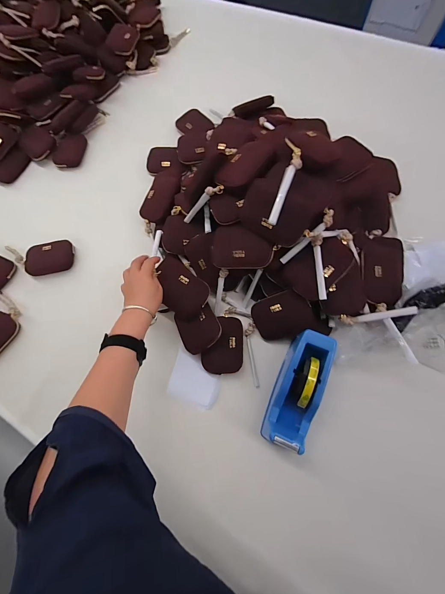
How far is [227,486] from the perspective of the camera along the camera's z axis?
47.9 centimetres

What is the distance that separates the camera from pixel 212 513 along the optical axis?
46.6 cm

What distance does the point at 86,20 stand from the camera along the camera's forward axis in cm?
85.3

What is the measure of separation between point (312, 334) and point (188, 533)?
40.5cm

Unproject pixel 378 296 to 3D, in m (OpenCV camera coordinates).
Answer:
(0.296, 0.000, 0.501)

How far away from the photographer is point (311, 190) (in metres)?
0.438

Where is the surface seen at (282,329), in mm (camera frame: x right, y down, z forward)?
(124, 66, 543)

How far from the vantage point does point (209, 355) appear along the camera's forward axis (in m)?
0.520

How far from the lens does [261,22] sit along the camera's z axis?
96.0cm

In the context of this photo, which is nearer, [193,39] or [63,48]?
[63,48]

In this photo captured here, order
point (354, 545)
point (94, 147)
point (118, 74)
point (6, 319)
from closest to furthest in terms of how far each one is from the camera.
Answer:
point (354, 545) < point (6, 319) < point (94, 147) < point (118, 74)

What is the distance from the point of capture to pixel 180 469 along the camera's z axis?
48.7cm

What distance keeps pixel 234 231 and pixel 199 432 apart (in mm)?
389

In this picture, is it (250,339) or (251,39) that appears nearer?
(250,339)

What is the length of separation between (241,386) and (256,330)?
0.390ft

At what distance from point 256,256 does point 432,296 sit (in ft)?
1.012

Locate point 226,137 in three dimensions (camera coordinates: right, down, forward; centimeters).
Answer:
(1.0, -38.1, 63.3)

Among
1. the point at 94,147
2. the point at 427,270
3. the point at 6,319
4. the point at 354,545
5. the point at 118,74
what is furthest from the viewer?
the point at 118,74

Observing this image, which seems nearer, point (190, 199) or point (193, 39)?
point (190, 199)

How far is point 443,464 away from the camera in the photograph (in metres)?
0.538

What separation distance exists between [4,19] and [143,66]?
41.6 centimetres

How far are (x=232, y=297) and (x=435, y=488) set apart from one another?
0.556m

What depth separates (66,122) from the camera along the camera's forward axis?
79.7 cm
